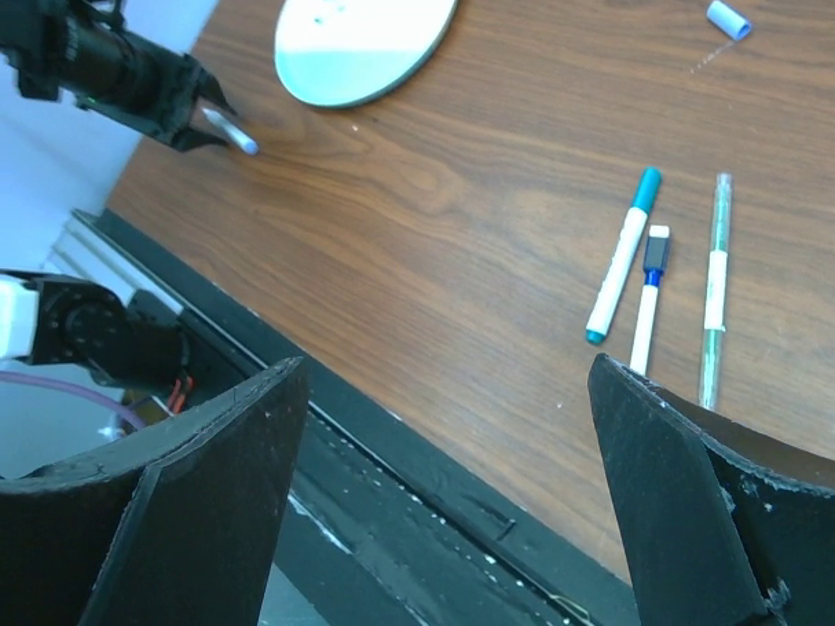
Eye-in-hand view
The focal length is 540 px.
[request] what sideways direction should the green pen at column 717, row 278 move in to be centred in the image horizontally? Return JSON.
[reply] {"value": "left"}
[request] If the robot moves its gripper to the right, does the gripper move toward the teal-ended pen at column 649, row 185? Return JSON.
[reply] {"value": true}
